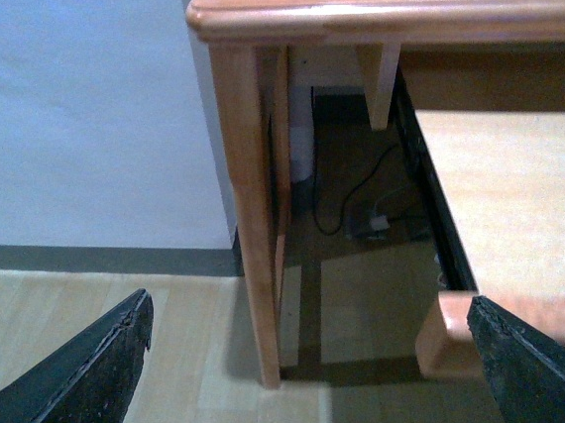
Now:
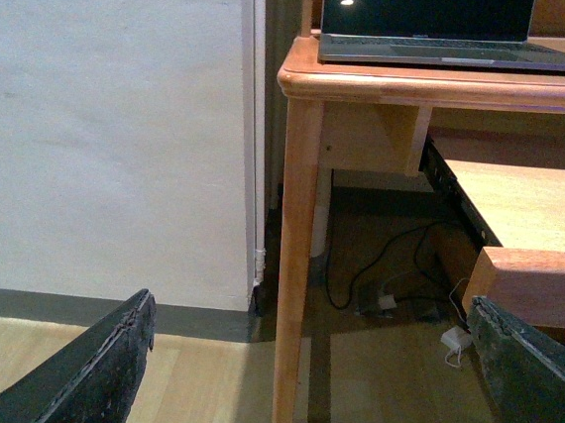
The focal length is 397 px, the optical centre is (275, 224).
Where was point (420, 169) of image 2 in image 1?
[390, 121]
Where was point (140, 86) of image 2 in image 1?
[58, 13]
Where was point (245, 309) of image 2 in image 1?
[229, 247]
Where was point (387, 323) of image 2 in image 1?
[380, 244]
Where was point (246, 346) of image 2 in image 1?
[235, 280]
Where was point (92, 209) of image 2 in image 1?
[46, 160]
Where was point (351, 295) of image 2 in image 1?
[343, 217]
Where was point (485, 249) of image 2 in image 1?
[440, 298]
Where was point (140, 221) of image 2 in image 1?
[100, 169]
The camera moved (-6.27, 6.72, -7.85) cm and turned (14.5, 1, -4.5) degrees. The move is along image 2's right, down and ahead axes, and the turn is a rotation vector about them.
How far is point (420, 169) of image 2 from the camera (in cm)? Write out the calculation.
Match in image 1: (390, 121)
Lens distortion: small
Corrected for the turn = (390, 121) rotated by (-14.5, -1, 4.5) degrees = (383, 232)
Disparity in y = 232 - 169 = 63 px
Pixels from centre = 232 - 224 = 8 px
Depth = (focal length · move down - pixels from centre · move ahead) / disparity = (397 · 6.72 - 8 · (-7.85)) / 63 = (2667.84 - (-62.8)) / 63 = 2730.64 / 63 = 43.3 cm
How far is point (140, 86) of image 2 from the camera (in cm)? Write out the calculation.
Match in image 1: (58, 13)
Lens distortion: small
Corrected for the turn = (58, 13) rotated by (-14.5, -1, 4.5) degrees = (83, 113)
Disparity in x = 83 - 140 = -57 px
Pixels from centre = 83 - 275 = -192 px
Depth = (focal length · move right - pixels from centre · move ahead) / disparity = (397 · (-6.27) - (-192) · (-7.85)) / (-57) = (-2489.19 - 1507.2) / (-57) = -3996.39 / (-57) = 70.1 cm
